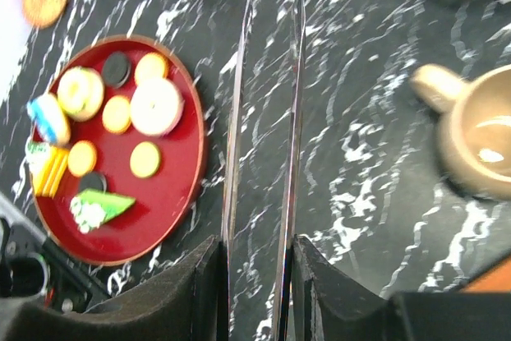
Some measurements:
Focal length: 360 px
Would a 10 centimeters advance of the TCP along its approach vector fall short of the green cake slice at (98,205)?

Yes.

Which side of the fingers is the green cake slice at (98,205) on, and how far over?

Left: 21.0 centimeters.

